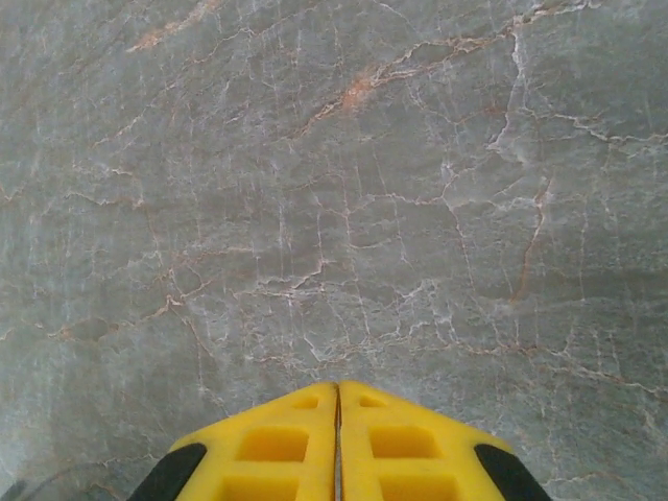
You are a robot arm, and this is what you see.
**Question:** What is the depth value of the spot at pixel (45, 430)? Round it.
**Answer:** approx. 30 cm

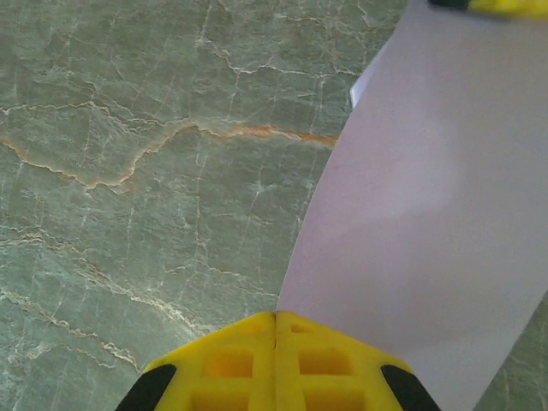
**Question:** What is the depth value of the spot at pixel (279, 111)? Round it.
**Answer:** approx. 15 cm

